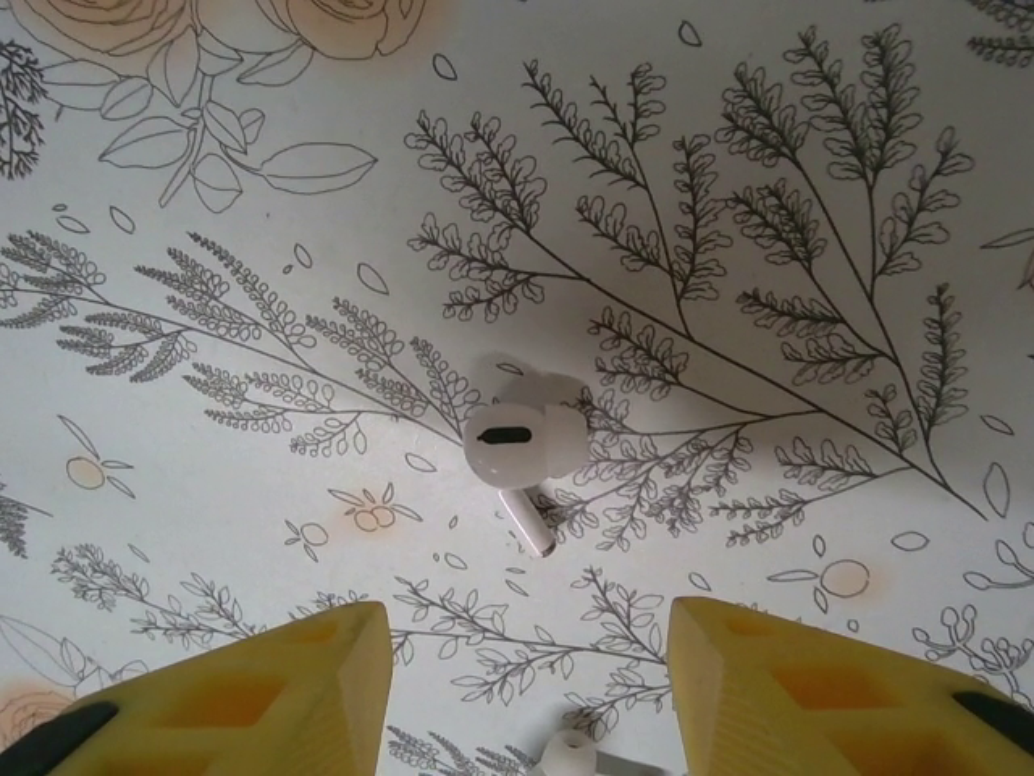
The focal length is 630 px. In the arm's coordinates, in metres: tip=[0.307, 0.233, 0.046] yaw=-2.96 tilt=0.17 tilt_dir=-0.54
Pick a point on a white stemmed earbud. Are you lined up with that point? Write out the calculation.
White stemmed earbud: pixel (519, 445)
Spot straight below the gripper: (548, 512)
Gap right in the image ≈ -0.004 m
Gap up in the image ≈ 0.019 m
Image right, in the arm's axes = (cos(yaw), sin(yaw)) = (cos(-2.96), sin(-2.96)) = (-0.984, -0.181)
Image up, in the arm's axes = (-sin(yaw), cos(yaw)) = (0.181, -0.984)
Move = gap right × image right + gap up × image up = -0.004 × (-0.984, -0.181) + 0.019 × (0.181, -0.984) = (0.007, -0.018) m
Goal = tip + move = (0.307, 0.233) + (0.007, -0.018) = (0.314, 0.215) m
Distance to move = √(0.007² + (-0.018)²) = 0.019 m
Lined up (within 0.02 m)? 0.019 < 0.02, so yes
